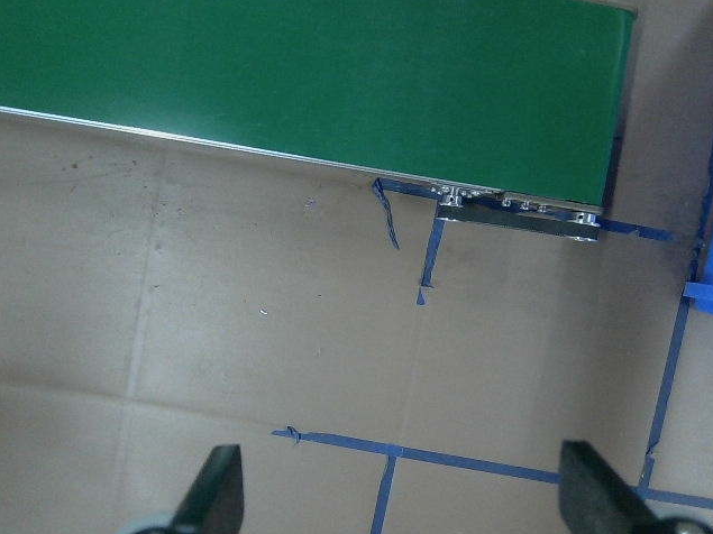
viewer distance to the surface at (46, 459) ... 0.484 meters
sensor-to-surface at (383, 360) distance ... 0.481 meters
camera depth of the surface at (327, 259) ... 0.475 meters
